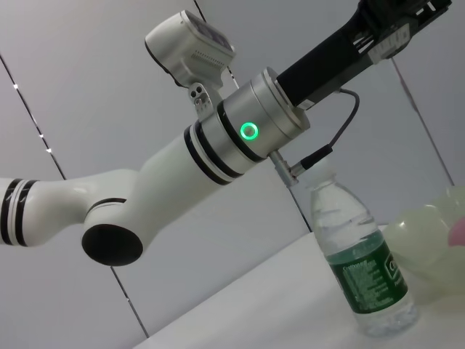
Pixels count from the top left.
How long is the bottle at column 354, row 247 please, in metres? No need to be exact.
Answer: 0.17 metres
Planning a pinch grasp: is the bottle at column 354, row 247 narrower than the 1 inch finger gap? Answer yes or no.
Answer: no
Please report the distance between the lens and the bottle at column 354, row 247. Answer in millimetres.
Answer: 410 millimetres
